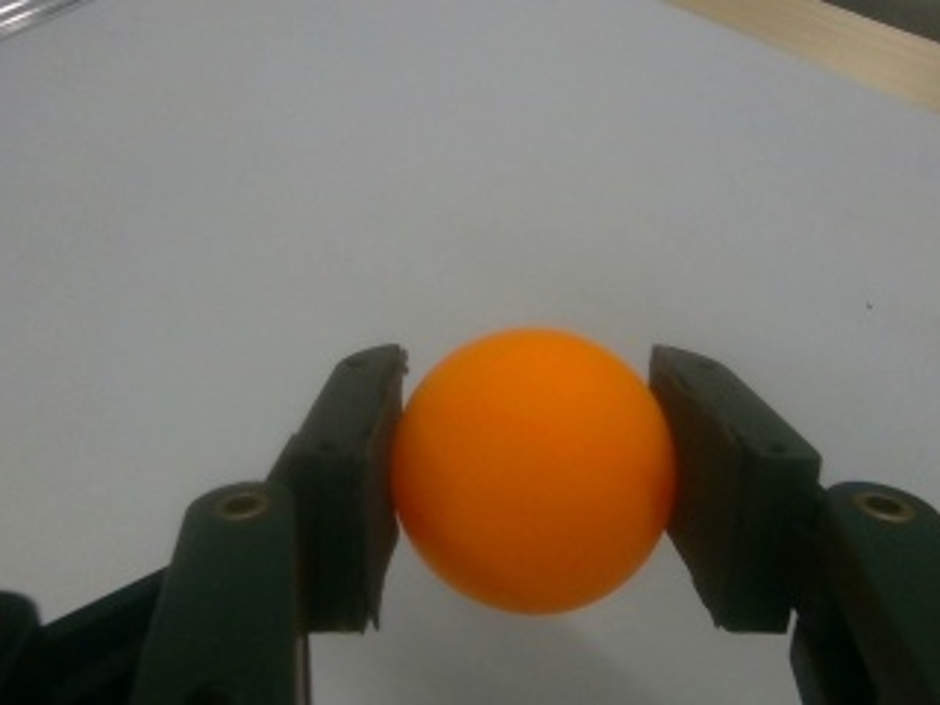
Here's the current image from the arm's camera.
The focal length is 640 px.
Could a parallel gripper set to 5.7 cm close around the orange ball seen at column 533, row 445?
Yes
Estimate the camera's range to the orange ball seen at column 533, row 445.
7.6 cm
